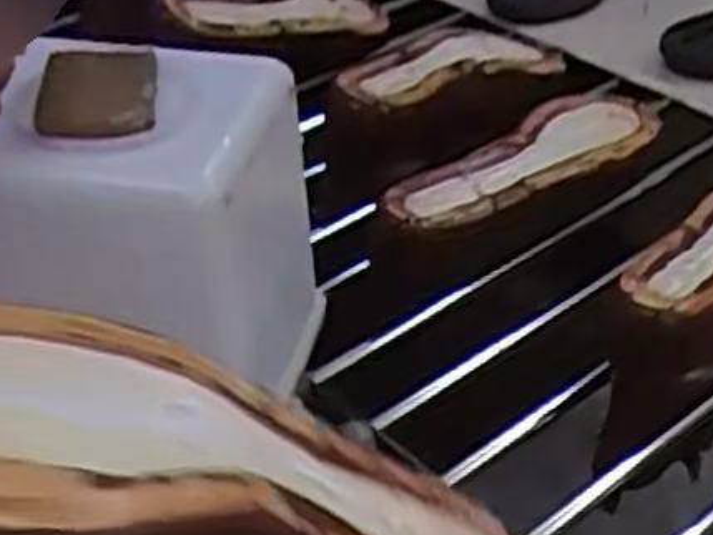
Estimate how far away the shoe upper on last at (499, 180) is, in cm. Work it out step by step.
Edges: (373, 264), (655, 109)
Actual size ≈ 22.7 cm
Size in pixels = √((655 − 373)² + (264 − 109)²) = 322 px
Focal length ≈ 1160 px
Distance = focal length × actual size ÷ size in pixels = 1160 × 22.7 ÷ 322 = 81.8 cm
